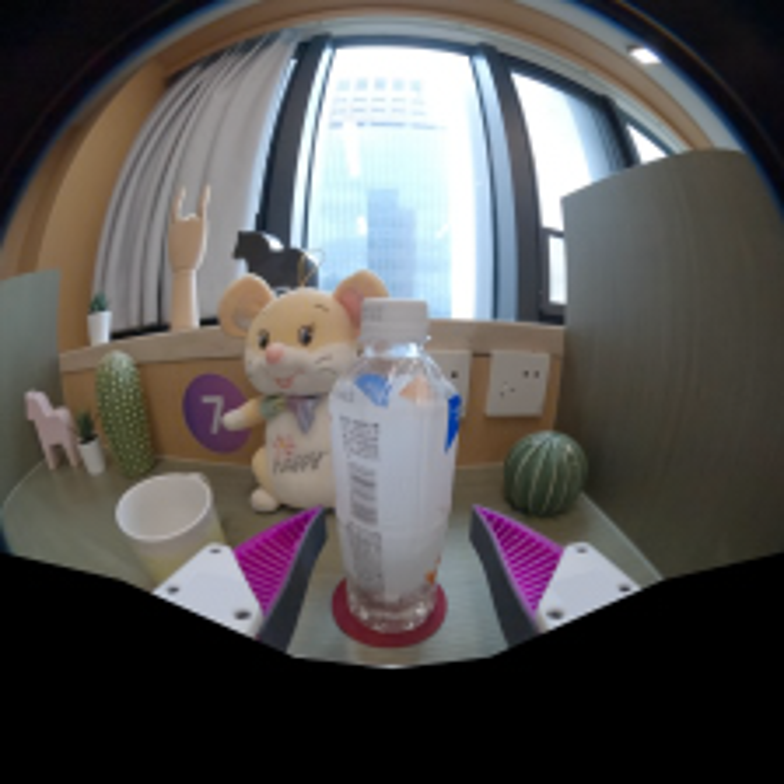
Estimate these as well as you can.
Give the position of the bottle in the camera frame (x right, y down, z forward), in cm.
0.2, 1.1, 12.3
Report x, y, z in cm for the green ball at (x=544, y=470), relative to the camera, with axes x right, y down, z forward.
15.5, 8.2, 27.9
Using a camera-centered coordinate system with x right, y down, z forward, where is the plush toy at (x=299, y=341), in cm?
-8.7, -4.6, 27.2
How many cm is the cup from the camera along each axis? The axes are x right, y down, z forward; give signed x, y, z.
-20.6, 11.7, 19.9
